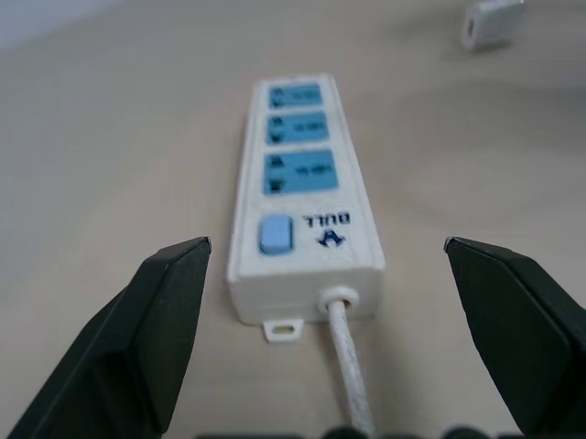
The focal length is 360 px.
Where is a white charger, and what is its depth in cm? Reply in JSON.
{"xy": [494, 23], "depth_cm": 31.3}
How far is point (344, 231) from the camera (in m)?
0.143
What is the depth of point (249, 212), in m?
0.156
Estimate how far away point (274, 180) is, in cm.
17.0
